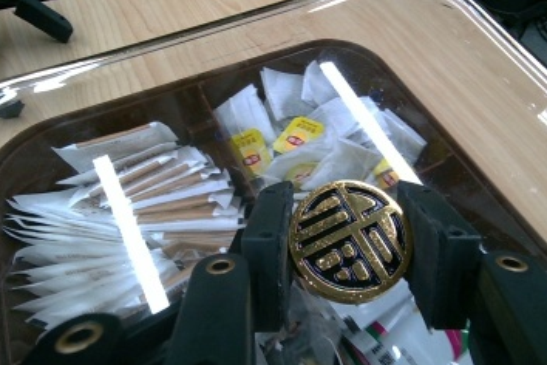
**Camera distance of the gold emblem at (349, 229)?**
It's roughly 0.091 m from the lens.

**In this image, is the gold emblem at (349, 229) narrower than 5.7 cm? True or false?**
true

